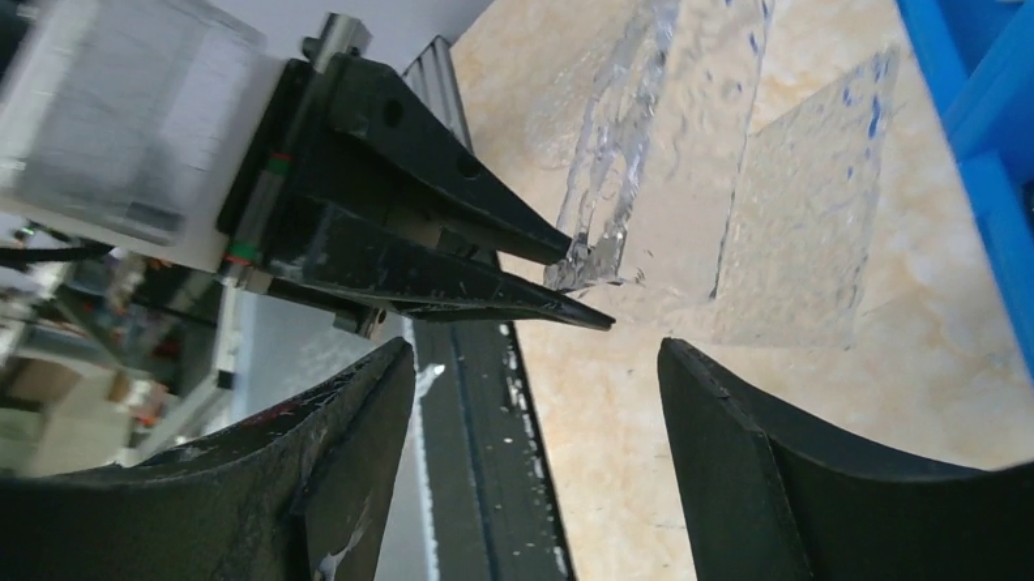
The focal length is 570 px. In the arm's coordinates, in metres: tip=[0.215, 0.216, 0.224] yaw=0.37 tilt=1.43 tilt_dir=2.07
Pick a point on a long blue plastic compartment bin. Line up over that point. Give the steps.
Long blue plastic compartment bin: pixel (1012, 58)
Where the gripper would land: (538, 349)
Gap right in the picture ≈ 0.133 m
Gap up in the picture ≈ 0.114 m
Picture right, in the arm's axes = (cos(yaw), sin(yaw)) = (cos(0.37), sin(0.37)) = (0.932, 0.362)
Picture up, in the arm's axes = (-sin(yaw), cos(yaw)) = (-0.362, 0.932)
Move = gap right * picture right + gap up * picture up = 0.133 * (0.932, 0.362) + 0.114 * (-0.362, 0.932) = (0.083, 0.154) m
Goal = tip + move = (0.215, 0.216) + (0.083, 0.154) = (0.298, 0.370) m
Distance to move = sqrt(0.083^2 + 0.154^2) = 0.175 m
Lined up before the move (within 0.02 m)? 0.175 >= 0.02, so no
